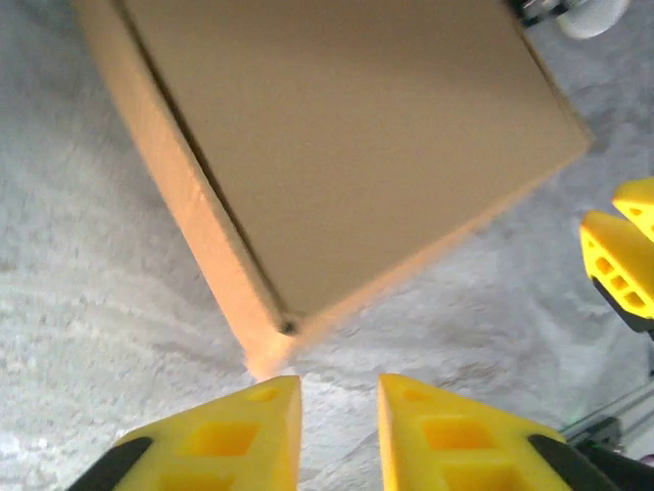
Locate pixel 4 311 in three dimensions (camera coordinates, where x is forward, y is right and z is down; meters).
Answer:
(0.139, -0.115, 0.023)

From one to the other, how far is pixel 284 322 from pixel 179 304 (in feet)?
0.26

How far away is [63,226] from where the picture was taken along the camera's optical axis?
0.15 metres

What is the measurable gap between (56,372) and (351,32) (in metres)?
0.17

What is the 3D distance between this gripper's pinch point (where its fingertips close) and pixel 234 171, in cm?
7.0

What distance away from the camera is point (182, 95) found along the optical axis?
0.12m

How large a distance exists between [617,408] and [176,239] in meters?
0.56

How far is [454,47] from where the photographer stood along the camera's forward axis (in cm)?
19.3

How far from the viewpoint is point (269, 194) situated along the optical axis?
123mm

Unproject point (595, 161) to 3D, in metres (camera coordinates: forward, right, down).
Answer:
(0.438, 0.291, -0.094)

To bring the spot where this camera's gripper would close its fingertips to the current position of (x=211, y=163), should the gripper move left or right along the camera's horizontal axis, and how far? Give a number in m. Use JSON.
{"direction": "left", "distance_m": 0.037}

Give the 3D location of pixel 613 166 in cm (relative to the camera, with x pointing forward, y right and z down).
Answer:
(46.8, 33.2, -9.4)

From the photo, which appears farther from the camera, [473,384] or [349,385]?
[473,384]

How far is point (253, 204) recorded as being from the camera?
0.394 feet

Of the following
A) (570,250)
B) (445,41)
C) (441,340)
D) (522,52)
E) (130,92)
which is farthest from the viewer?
(570,250)

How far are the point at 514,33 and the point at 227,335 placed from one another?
0.23m

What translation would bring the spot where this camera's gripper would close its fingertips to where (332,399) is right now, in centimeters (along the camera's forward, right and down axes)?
(13.2, -0.1, 5.1)

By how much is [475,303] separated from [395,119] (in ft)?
0.63

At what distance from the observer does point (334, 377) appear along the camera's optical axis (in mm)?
226

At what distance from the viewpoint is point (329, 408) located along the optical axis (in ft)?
0.73

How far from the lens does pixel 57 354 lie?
0.15 metres

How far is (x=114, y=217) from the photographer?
6.30 inches

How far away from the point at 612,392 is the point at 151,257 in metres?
0.54

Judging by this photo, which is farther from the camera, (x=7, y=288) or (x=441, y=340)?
(x=441, y=340)

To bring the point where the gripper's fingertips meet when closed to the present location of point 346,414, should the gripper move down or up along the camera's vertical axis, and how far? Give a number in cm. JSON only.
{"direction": "down", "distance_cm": 6.3}

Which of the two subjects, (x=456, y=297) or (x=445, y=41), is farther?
(x=456, y=297)

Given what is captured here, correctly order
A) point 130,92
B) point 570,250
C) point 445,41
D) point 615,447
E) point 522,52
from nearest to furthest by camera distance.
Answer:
point 130,92 → point 445,41 → point 522,52 → point 570,250 → point 615,447
